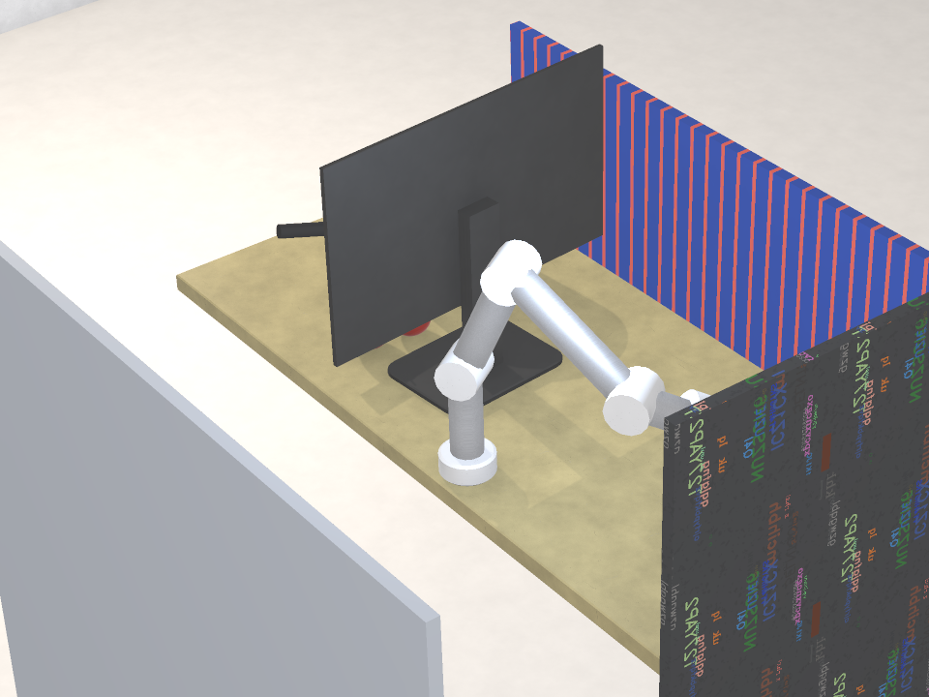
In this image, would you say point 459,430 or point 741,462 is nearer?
point 741,462

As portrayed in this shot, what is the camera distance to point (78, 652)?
380.3 centimetres

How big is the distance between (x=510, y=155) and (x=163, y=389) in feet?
2.163

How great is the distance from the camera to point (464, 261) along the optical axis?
3559mm

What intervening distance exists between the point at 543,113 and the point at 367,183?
32.1 cm

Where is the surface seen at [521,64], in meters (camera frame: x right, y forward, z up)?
(0.093, 4.161, 0.469)

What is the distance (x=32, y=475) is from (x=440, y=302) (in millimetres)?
658

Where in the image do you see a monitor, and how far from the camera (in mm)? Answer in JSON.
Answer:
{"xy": [457, 215], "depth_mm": 3528}

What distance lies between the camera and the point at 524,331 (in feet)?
12.312

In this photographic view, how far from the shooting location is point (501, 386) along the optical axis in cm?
363.4

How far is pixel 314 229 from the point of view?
148.89 inches

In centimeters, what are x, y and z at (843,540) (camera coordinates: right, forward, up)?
(48.4, 322.1, -24.5)

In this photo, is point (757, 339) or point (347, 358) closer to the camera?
point (347, 358)

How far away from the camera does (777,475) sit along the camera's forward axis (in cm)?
307.4

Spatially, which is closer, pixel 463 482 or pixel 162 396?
pixel 162 396

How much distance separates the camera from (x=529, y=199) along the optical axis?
3.619m

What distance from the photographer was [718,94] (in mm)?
6044
